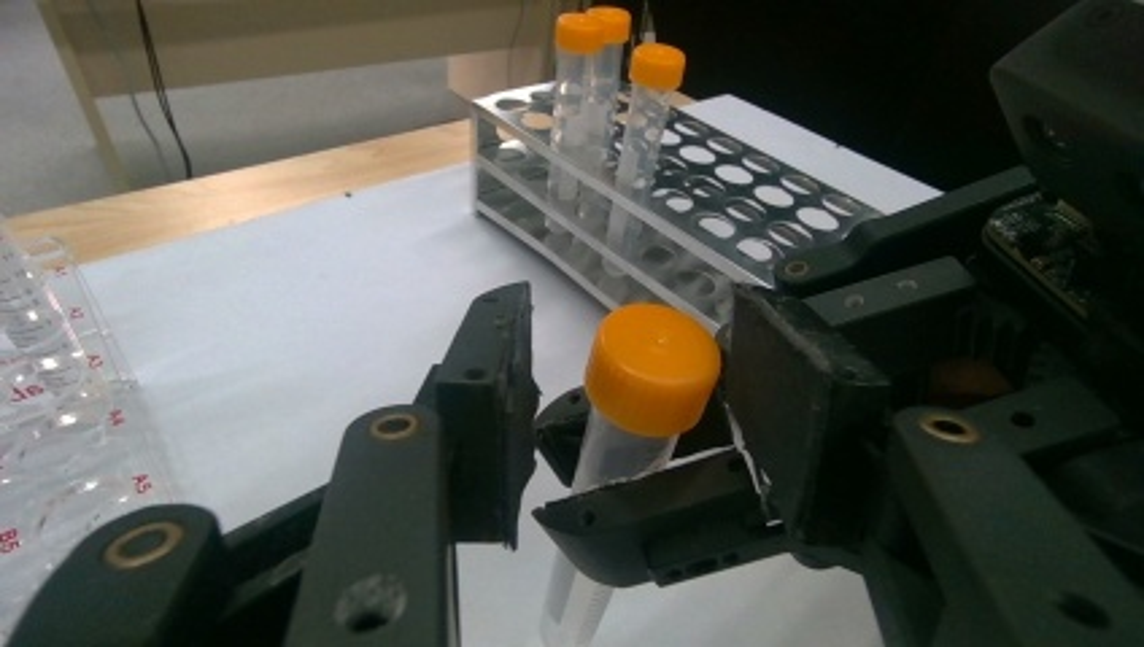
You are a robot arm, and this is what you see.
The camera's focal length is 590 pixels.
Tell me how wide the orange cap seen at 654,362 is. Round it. 2 centimeters.
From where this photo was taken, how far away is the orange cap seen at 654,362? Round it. 9 centimeters.
